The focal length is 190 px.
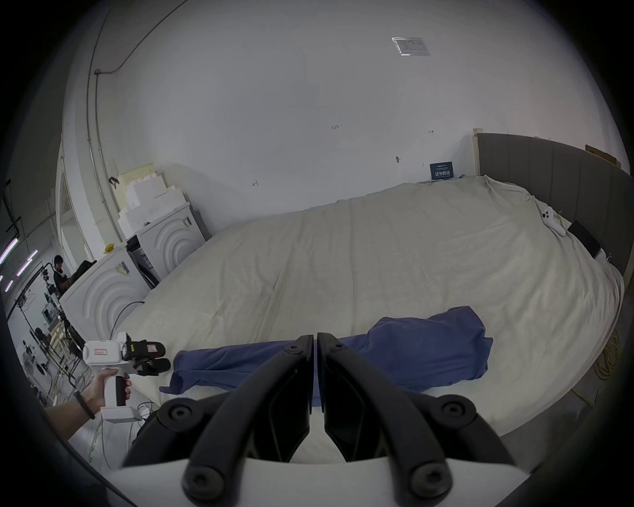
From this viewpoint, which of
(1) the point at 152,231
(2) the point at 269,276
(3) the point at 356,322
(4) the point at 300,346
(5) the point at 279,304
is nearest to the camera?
(4) the point at 300,346

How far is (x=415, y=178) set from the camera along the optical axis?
107.3 centimetres

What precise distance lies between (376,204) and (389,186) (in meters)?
0.376

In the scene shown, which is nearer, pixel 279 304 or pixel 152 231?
pixel 279 304

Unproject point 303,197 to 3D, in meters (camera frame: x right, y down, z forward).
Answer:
(-0.092, -0.387, 1.257)

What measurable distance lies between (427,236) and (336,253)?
0.296m

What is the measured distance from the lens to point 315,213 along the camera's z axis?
1.007 meters

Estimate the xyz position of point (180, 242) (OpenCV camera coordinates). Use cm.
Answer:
(-101.0, -8.8, 115.2)

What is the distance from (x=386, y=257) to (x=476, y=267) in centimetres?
24.4

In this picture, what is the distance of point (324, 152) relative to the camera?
108.2 centimetres

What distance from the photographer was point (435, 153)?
0.960m

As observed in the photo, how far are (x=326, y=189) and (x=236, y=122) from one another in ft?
2.637

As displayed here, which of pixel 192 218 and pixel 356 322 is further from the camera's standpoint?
pixel 192 218

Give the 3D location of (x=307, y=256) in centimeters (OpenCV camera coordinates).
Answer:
(-3.2, 0.9, 61.9)

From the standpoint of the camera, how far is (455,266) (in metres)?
0.378

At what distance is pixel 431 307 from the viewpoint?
1.046ft

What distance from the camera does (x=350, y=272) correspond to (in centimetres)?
48.7

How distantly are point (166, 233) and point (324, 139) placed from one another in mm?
1241

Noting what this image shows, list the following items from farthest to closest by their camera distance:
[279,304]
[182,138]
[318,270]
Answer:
[182,138] > [318,270] > [279,304]

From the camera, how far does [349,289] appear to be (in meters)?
0.436

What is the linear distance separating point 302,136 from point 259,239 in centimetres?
71.8

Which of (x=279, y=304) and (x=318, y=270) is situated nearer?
(x=279, y=304)

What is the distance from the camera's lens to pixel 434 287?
0.356 meters
